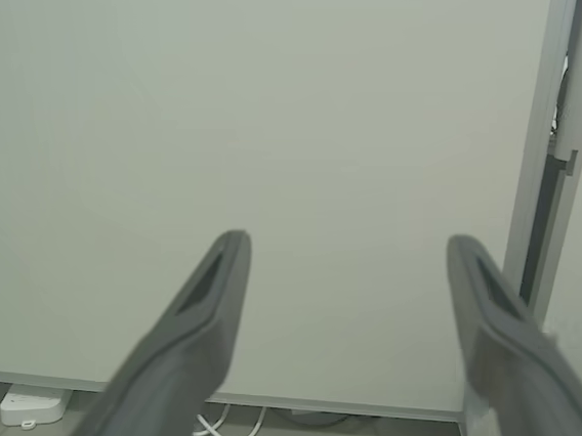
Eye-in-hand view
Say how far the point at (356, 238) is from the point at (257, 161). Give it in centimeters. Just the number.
17
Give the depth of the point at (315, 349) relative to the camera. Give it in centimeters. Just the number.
76
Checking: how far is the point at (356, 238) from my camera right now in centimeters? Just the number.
69
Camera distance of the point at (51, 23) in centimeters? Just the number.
67
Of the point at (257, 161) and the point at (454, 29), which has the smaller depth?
point at (454, 29)
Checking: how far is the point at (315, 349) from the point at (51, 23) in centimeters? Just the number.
56
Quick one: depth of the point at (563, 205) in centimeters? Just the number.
63
